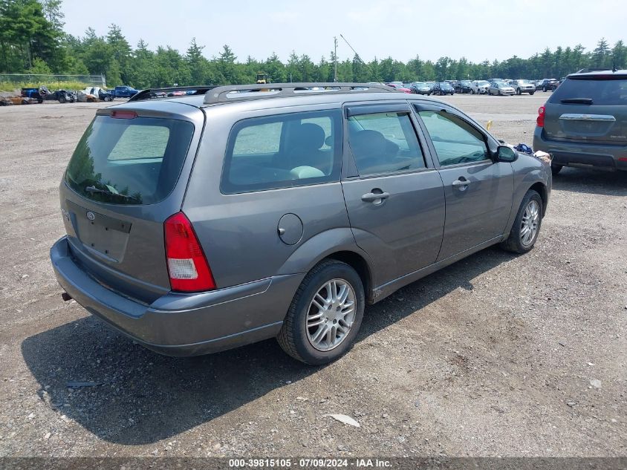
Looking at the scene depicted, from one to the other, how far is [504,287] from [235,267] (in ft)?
9.98

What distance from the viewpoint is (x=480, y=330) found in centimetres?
412

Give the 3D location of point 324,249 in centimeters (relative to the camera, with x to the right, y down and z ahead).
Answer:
(7, 9, 332)

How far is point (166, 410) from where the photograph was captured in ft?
10.5

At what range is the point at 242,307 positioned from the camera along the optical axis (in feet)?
9.86

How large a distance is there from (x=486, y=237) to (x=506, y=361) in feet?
5.32

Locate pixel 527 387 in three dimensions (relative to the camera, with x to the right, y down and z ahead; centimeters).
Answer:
(142, 102, 335)

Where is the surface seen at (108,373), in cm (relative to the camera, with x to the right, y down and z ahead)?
(-144, 98, 357)

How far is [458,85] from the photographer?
64.7 meters

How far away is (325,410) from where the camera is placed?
124 inches

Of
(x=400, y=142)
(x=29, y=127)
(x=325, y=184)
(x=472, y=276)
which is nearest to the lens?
(x=325, y=184)

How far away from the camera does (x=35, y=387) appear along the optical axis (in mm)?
3412

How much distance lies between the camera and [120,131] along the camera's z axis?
11.5 ft

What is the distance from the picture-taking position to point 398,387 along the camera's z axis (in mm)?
3375

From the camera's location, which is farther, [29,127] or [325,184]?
[29,127]

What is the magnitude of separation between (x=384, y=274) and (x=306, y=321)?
33.5 inches

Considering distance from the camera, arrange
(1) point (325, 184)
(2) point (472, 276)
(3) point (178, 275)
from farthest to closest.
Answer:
(2) point (472, 276)
(1) point (325, 184)
(3) point (178, 275)

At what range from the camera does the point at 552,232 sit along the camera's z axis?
21.3 ft

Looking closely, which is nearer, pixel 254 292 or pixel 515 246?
pixel 254 292

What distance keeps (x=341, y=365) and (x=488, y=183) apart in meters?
2.32

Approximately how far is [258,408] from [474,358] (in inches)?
64.1

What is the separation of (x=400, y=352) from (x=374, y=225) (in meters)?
0.99
